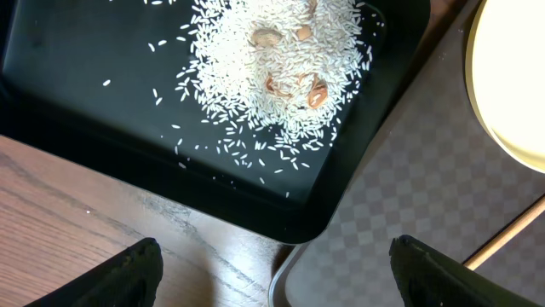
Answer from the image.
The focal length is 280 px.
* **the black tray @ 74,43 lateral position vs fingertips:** Left by 6 inches.
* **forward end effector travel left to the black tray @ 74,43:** 6 inches.
